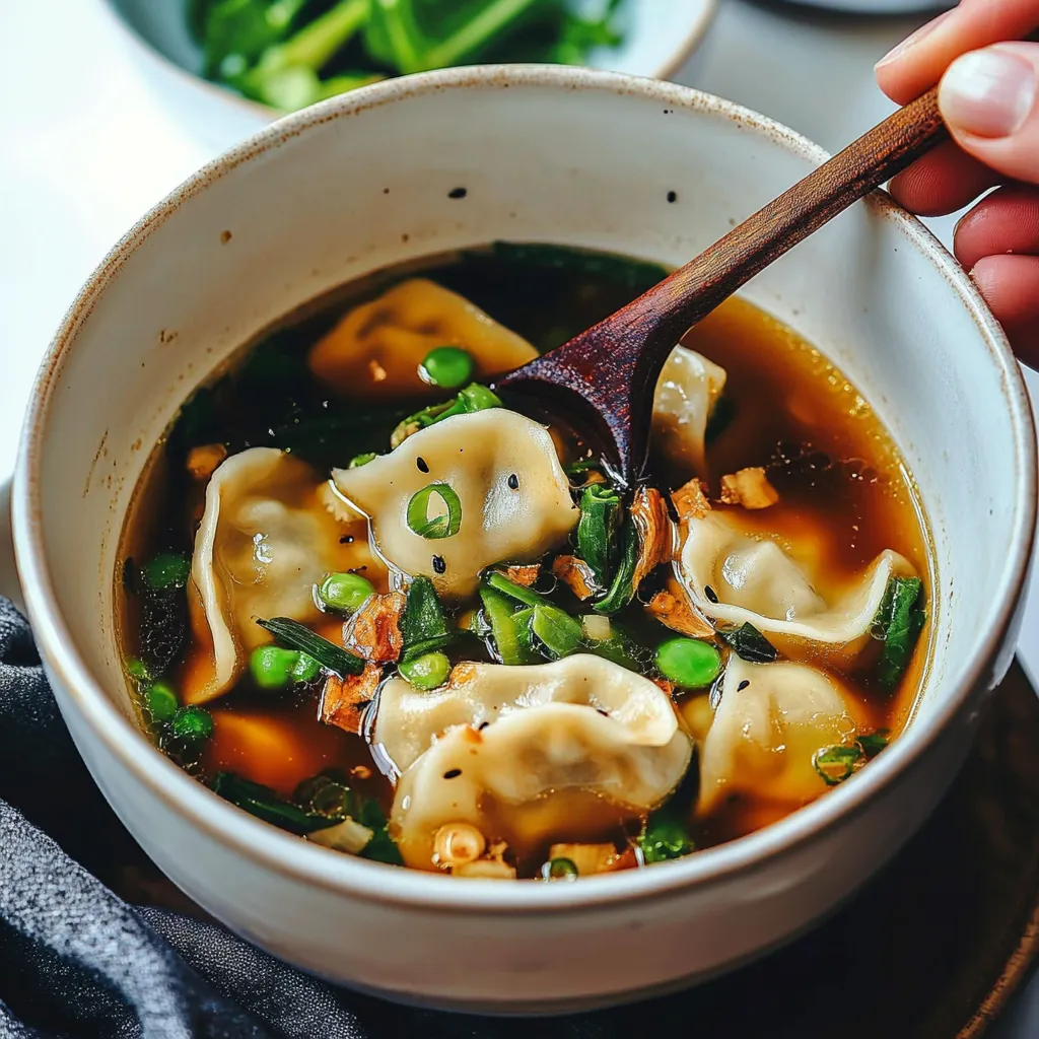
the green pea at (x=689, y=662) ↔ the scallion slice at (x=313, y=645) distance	6.1 cm
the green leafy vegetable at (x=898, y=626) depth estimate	30.4 cm
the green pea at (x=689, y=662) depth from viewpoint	30.0 cm
